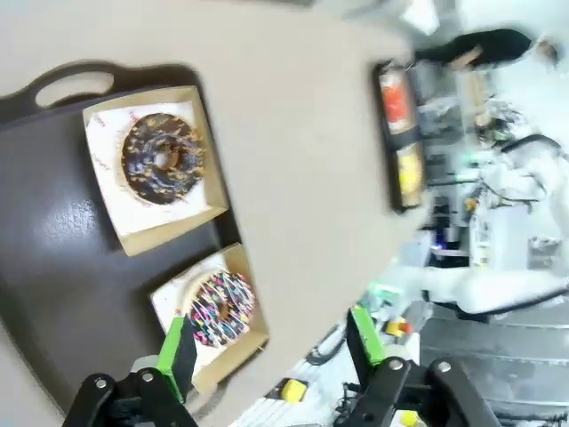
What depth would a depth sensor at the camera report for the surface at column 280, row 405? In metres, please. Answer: 0.697
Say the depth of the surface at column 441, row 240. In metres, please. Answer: 2.452
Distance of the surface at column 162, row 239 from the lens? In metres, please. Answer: 0.316
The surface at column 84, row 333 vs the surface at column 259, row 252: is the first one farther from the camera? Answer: no
